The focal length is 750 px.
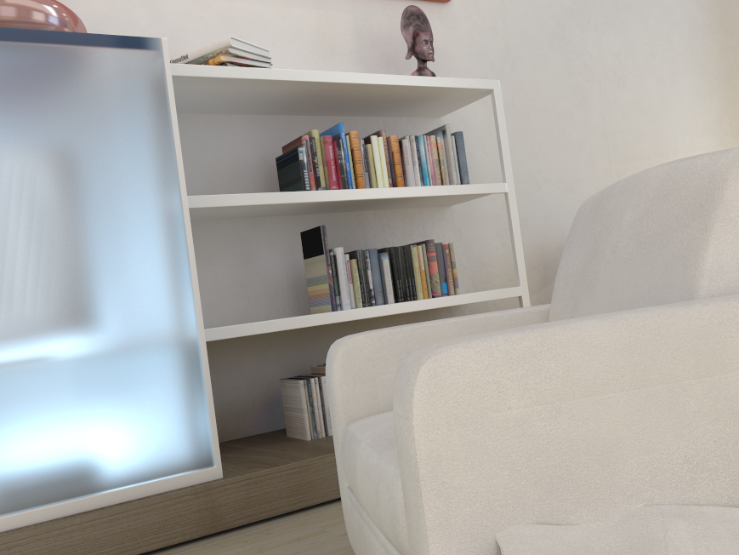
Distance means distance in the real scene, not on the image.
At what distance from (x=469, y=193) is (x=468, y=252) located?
0.60 metres

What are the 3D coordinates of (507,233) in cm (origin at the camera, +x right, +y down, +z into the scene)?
(72, -23, 395)

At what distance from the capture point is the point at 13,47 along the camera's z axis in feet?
7.05

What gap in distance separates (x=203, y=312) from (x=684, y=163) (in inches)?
81.0

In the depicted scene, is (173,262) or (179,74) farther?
(179,74)

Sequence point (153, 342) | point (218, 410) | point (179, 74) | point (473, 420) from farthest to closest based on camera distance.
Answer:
point (218, 410) → point (179, 74) → point (153, 342) → point (473, 420)

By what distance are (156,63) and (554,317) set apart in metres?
1.45

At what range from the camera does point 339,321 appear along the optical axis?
2862 mm

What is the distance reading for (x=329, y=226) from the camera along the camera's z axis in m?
3.40

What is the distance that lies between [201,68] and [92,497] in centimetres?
148

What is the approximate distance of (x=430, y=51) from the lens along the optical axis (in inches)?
133

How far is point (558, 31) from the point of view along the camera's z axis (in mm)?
4286

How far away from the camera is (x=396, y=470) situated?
1.27 meters

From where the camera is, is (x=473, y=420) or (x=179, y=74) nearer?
(x=473, y=420)

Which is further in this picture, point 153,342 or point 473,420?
point 153,342

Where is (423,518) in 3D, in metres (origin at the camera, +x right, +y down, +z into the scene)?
(0.08, 0.35, 1.08)

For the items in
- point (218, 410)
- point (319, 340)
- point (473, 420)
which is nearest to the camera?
point (473, 420)

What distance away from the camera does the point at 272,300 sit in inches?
127

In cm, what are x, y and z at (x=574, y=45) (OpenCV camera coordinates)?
(117, -132, 434)

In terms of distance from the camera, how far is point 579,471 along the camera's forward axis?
1.12m

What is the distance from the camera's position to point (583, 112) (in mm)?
4332

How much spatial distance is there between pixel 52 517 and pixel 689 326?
1753 millimetres

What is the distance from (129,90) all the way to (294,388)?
1228 millimetres
